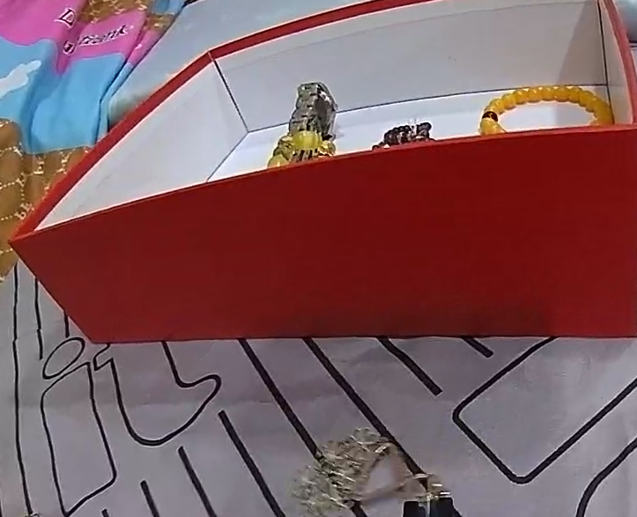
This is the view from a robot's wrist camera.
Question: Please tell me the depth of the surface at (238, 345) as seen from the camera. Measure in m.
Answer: Around 0.196 meters

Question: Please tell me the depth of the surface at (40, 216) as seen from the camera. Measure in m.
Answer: Around 0.221 meters

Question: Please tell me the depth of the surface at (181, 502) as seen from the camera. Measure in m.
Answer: Around 0.154 meters

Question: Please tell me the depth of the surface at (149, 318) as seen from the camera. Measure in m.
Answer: Around 0.207 meters

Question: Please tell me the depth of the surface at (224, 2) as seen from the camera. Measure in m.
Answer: Around 0.686 meters

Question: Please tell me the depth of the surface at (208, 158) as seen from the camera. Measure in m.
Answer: Around 0.324 meters

